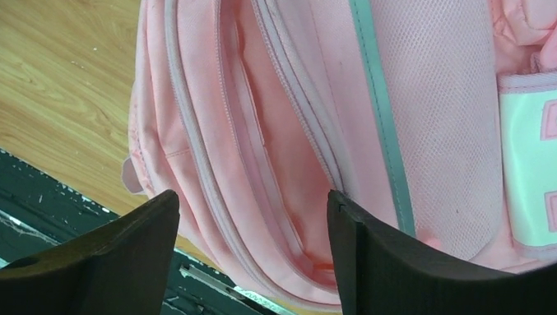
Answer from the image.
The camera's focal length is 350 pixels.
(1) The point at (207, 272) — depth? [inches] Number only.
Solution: 14.2
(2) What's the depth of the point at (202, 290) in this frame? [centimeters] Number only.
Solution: 36.6
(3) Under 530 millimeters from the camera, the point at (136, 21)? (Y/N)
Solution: Y
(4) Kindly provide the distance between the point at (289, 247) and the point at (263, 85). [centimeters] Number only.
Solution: 8.1
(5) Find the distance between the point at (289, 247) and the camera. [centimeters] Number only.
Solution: 17.7
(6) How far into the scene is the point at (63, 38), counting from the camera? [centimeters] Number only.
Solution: 31.3
